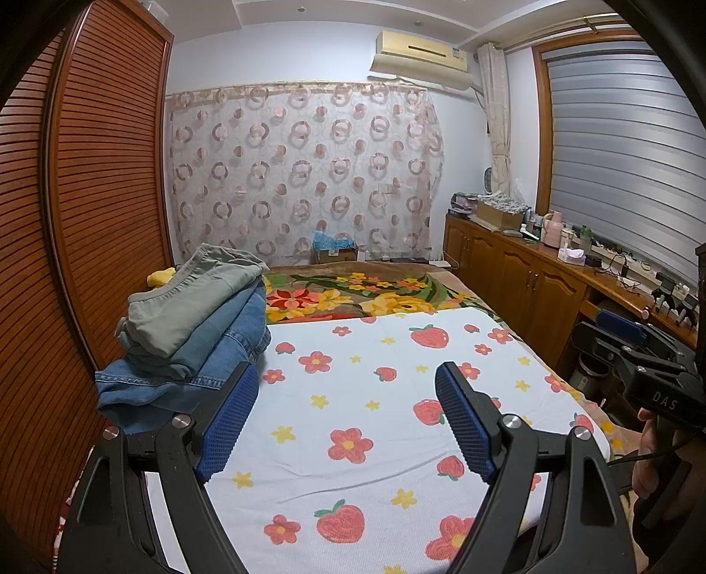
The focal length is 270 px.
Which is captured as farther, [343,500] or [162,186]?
[162,186]

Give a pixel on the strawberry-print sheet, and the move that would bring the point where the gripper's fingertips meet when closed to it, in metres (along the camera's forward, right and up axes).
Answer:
(353, 398), offset (0.210, 0.010, -0.094)

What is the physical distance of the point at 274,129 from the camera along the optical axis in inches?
67.43

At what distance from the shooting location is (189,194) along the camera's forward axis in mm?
1794

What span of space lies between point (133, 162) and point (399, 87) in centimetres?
195.8

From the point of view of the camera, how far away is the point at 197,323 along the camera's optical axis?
0.284 m

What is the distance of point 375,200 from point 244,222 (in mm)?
1042

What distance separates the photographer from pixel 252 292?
1.233 feet

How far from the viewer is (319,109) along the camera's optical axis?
1700 mm

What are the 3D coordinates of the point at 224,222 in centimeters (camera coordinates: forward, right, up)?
(194.4, -95.8, 60.0)

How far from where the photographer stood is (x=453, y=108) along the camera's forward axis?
5.887ft

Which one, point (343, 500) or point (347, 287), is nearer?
point (343, 500)

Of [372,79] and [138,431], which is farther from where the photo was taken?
[372,79]

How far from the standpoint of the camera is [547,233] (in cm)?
139.9

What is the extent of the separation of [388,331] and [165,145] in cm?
225.2

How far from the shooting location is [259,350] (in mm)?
339

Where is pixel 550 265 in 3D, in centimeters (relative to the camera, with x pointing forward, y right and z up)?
(118.8, 111.9, 18.4)

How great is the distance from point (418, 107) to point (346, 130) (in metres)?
0.633
